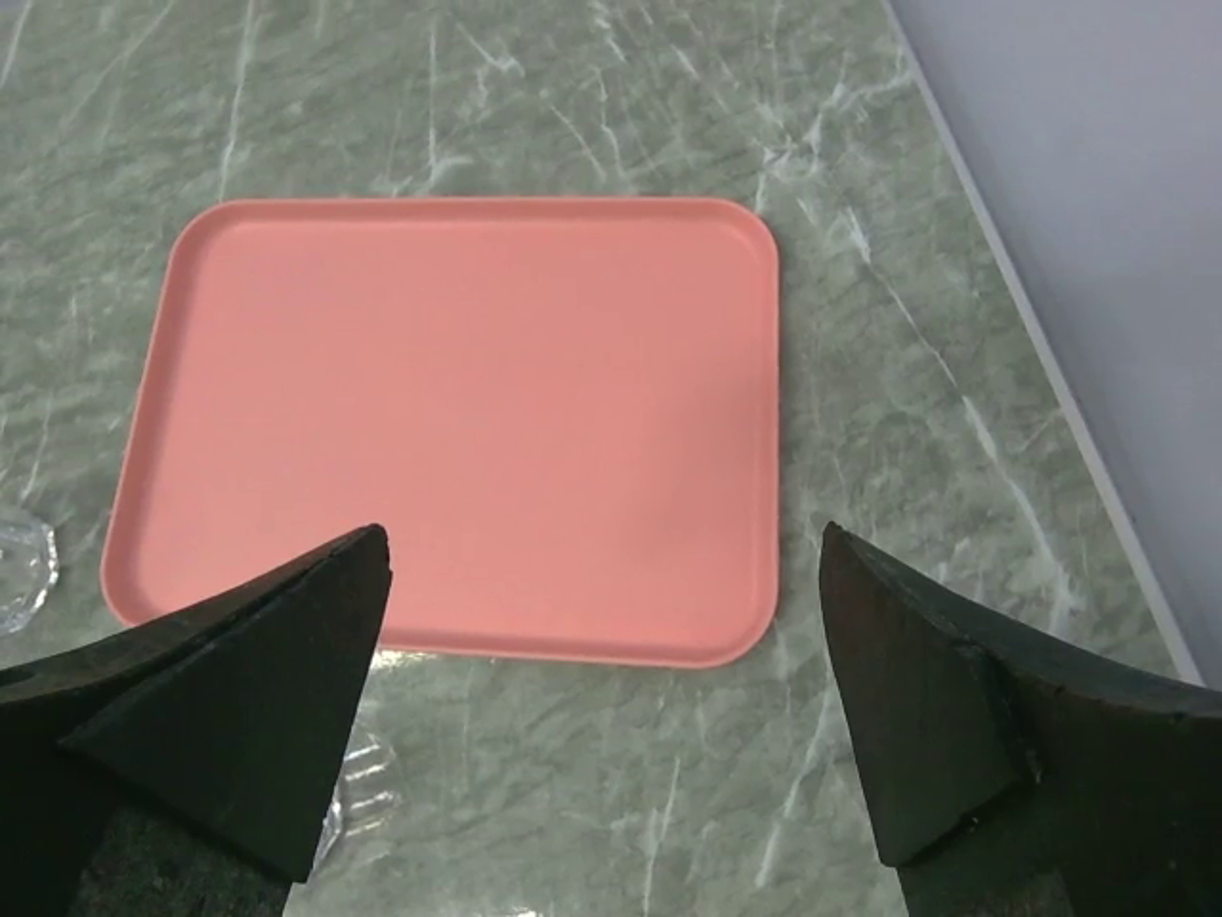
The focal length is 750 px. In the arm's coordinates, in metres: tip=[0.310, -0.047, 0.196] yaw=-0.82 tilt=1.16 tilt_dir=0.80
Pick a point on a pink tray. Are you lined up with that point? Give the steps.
Pink tray: at (527, 386)
Where the gripper would land if it went straight down: (658, 613)
Offset right in the image ≈ -0.062 m
Offset up in the image ≈ 0.106 m
Image right, in the arm's axes = (cos(yaw), sin(yaw)) = (cos(-0.82), sin(-0.82)) = (0.682, -0.731)
Image up, in the arm's axes = (-sin(yaw), cos(yaw)) = (0.731, 0.682)
Move = offset right * image right + offset up * image up = -0.062 * (0.682, -0.731) + 0.106 * (0.731, 0.682) = (0.035, 0.118) m
New position = tip + move = (0.310, -0.047) + (0.035, 0.118) = (0.345, 0.071) m
Length of the move = sqrt(0.035^2 + 0.118^2) = 0.123 m
Lined up (within 0.02 m)? 0.123 >= 0.02, so no
